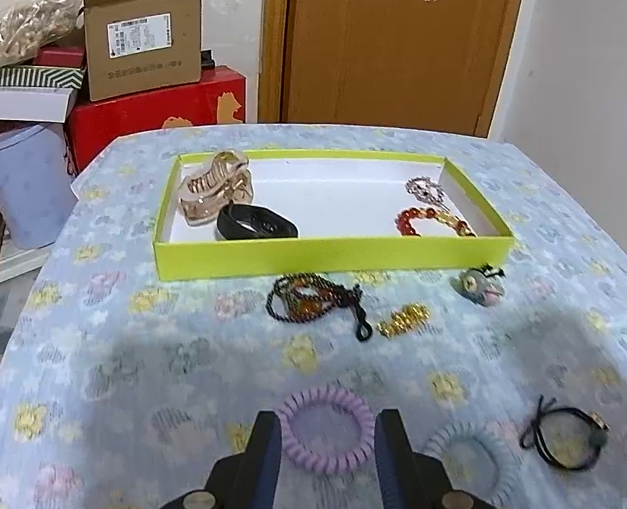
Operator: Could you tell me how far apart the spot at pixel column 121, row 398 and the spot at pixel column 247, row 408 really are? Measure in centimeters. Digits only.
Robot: 7.3
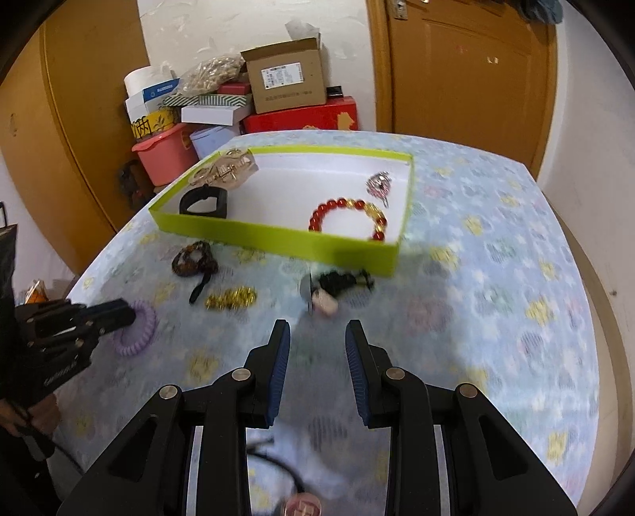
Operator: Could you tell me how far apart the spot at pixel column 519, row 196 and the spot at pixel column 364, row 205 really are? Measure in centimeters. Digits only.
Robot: 21.7
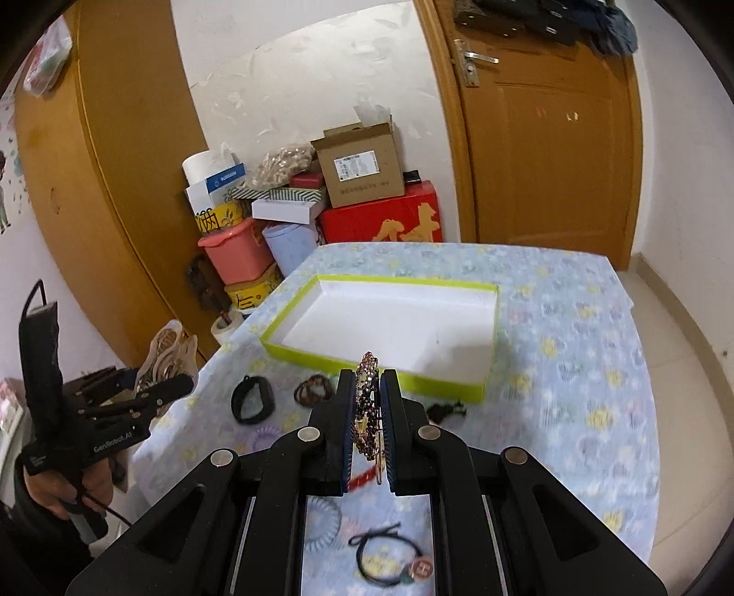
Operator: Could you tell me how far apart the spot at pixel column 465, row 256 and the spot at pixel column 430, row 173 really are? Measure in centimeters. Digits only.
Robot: 63.6
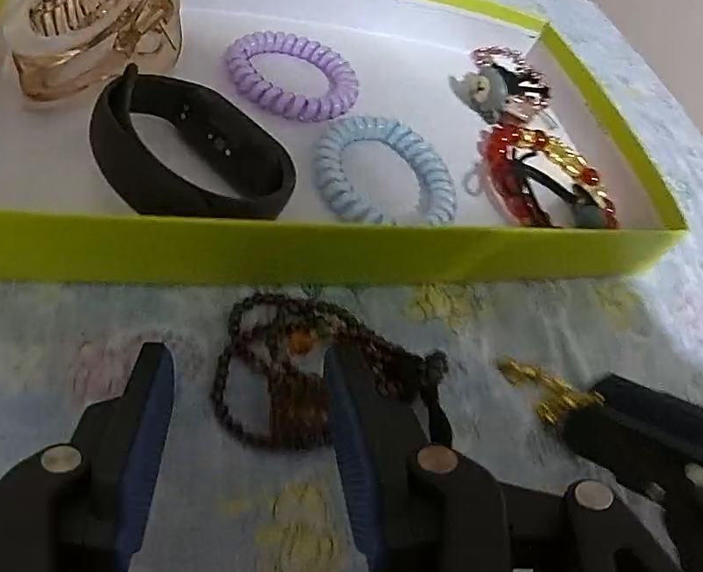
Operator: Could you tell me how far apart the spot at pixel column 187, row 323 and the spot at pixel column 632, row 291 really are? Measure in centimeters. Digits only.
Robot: 18.8
